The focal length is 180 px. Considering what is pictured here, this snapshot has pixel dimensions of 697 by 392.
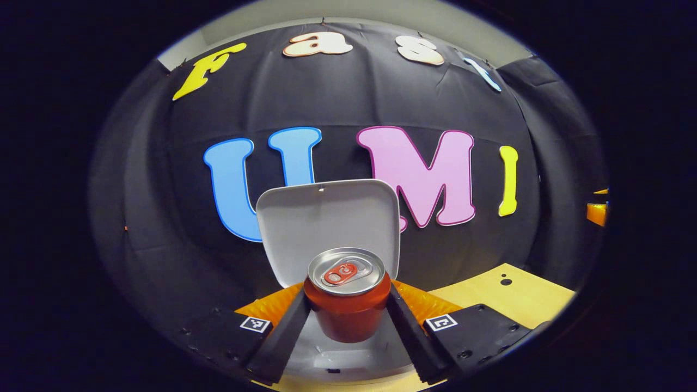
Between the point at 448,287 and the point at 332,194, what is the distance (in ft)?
2.195

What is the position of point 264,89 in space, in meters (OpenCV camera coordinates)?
(-0.231, -0.351, 0.342)

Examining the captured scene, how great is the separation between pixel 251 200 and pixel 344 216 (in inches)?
11.82

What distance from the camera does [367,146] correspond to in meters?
0.396

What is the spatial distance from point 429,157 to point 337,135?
246mm

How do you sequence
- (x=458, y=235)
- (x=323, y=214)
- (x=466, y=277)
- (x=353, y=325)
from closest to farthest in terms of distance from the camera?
(x=353, y=325)
(x=323, y=214)
(x=458, y=235)
(x=466, y=277)

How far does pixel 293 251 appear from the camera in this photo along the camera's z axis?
0.230 metres

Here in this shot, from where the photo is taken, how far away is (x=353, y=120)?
38.3cm

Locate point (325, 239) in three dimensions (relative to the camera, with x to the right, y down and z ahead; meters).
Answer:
(-0.031, 0.058, 0.229)

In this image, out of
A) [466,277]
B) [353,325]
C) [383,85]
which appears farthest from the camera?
[466,277]

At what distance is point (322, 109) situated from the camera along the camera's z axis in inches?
14.65

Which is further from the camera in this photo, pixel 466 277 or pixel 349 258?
pixel 466 277

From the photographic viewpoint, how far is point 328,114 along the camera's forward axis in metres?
0.376

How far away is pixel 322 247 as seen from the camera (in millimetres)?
231

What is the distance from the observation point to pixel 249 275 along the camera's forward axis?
461mm

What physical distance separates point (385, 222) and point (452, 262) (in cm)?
46.6

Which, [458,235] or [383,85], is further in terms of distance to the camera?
[458,235]

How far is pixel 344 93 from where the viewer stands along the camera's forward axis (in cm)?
36.7

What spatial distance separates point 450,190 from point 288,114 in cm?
48.9

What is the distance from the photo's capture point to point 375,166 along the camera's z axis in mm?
407

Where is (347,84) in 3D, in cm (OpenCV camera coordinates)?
(-0.5, -35.0, 36.1)

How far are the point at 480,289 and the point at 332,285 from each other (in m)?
0.729

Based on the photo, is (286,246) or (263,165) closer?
(286,246)
